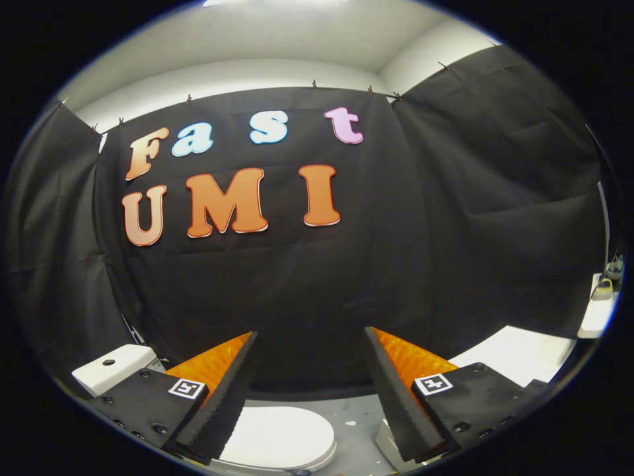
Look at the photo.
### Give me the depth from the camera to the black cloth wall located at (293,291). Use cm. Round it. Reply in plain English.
Looking through the camera, the black cloth wall located at (293,291) is about 97 cm away.

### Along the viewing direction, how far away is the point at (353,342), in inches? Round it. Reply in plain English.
From the lens, the point at (353,342) is about 40 in away.

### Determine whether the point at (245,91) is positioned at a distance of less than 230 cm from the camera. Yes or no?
Yes.

